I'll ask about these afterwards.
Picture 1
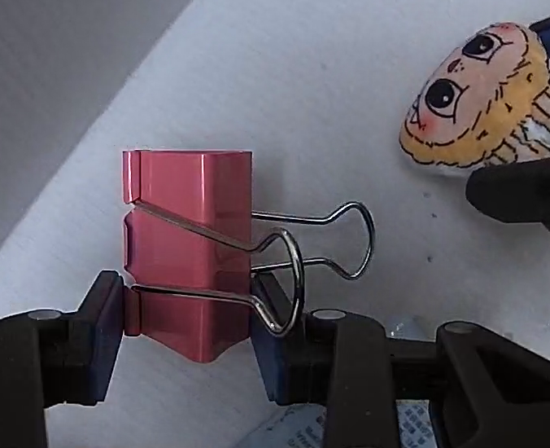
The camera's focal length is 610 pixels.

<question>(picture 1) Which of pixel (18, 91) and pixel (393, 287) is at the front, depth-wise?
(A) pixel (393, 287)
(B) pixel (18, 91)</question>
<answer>B</answer>
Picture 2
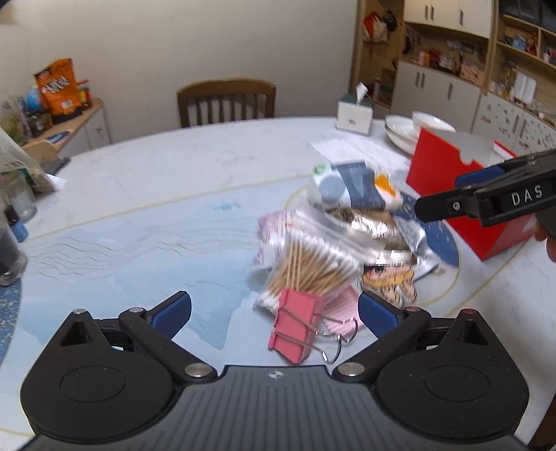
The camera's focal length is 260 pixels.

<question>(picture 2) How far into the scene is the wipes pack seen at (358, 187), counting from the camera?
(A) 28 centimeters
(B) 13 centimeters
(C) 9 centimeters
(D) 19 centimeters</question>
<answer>A</answer>
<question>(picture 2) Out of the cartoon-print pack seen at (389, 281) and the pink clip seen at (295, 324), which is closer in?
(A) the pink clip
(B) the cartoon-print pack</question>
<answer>A</answer>
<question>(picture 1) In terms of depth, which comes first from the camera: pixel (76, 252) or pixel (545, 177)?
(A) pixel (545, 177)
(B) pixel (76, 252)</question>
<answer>A</answer>
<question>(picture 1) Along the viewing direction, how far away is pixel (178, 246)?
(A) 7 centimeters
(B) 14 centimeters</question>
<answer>B</answer>
